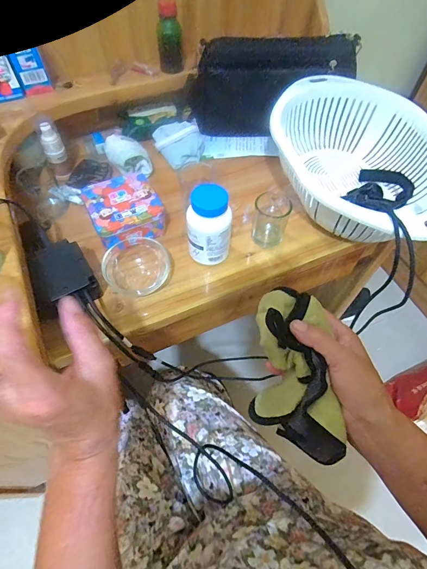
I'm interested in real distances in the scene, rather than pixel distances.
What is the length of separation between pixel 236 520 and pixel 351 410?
230mm

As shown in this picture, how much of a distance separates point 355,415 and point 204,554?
251mm

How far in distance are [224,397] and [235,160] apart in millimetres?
475

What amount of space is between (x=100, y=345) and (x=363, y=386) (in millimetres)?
240

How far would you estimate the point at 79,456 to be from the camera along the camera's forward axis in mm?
258

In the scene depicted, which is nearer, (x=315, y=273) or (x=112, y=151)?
(x=112, y=151)

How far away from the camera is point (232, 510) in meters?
0.43

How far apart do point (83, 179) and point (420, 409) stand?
3.439ft

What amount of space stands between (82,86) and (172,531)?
0.71m

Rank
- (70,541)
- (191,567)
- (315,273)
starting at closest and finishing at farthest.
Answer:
(70,541) < (191,567) < (315,273)

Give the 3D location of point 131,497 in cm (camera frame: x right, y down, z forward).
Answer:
(-11.8, 30.7, 47.4)

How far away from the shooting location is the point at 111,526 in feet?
0.87

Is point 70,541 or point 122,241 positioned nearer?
point 70,541

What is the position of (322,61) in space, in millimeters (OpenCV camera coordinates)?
(186, -379, 560)

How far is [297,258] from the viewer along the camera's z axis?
49.3 cm

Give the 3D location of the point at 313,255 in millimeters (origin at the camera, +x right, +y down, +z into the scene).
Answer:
(150, -44, 494)

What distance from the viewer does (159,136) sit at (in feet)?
2.00

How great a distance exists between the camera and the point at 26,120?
516 millimetres

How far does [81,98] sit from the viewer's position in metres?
0.55

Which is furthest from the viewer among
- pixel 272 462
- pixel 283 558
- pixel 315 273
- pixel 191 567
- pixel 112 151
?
pixel 315 273

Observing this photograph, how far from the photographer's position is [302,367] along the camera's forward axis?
344 millimetres

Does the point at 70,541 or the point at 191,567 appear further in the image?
the point at 191,567

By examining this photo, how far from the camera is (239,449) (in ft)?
1.65
